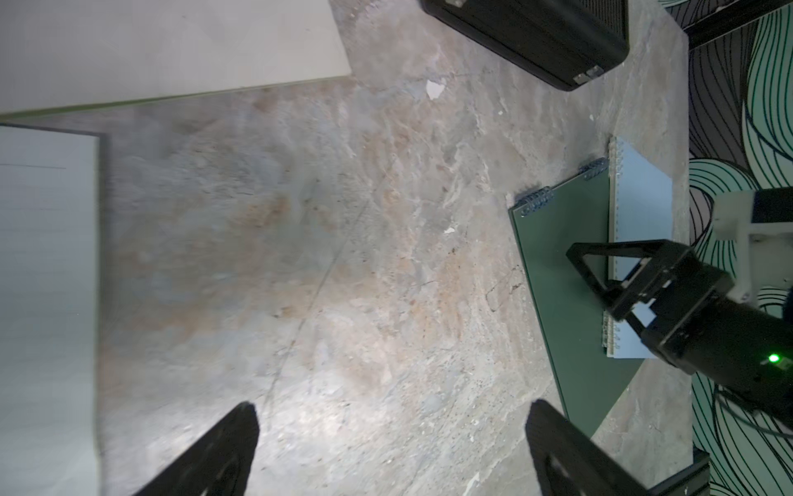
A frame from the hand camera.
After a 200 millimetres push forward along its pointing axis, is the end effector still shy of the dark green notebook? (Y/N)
N.

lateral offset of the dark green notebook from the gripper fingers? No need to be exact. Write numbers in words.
Right two hundred thirty-seven millimetres.

